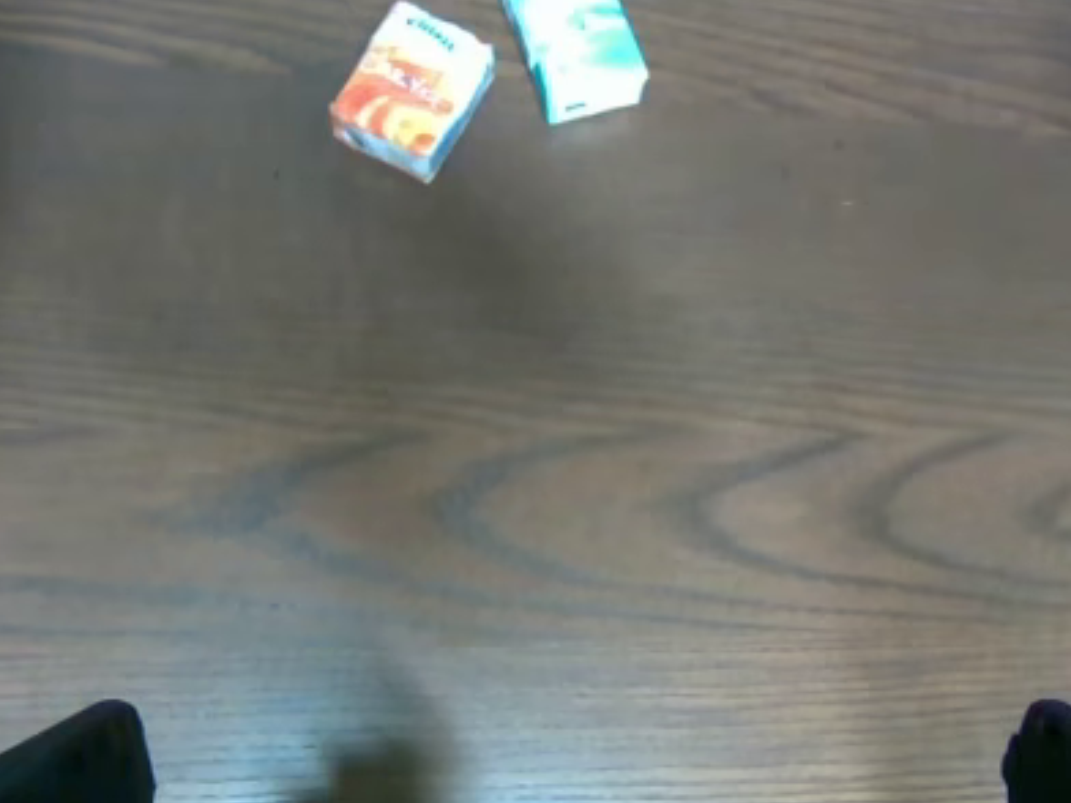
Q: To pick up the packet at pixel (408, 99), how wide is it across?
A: 5.6 cm.
